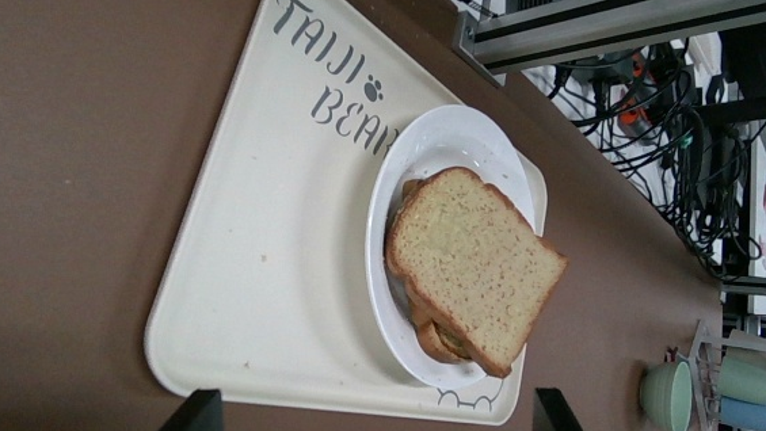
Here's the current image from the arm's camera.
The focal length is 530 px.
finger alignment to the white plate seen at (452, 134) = Right by 43 millimeters / up by 93 millimeters.
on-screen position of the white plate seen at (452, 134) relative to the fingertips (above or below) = Above.
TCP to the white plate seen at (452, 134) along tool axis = 287 millimeters.
